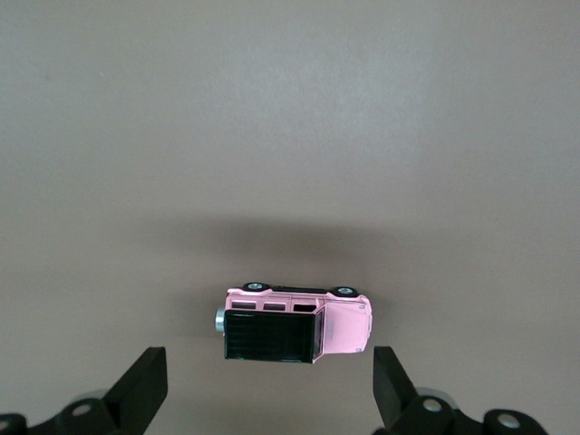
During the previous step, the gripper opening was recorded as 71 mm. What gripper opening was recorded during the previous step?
71 mm

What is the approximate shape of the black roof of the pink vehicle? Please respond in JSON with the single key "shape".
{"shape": "rectangle"}

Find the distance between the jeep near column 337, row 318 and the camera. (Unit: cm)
29.0

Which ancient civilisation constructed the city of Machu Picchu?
The Inca civilisation

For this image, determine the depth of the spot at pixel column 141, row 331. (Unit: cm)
33.2

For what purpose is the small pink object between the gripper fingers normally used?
Playing, as a toy

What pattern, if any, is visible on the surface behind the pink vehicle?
The surface is plain grey, with no distinct pattern.

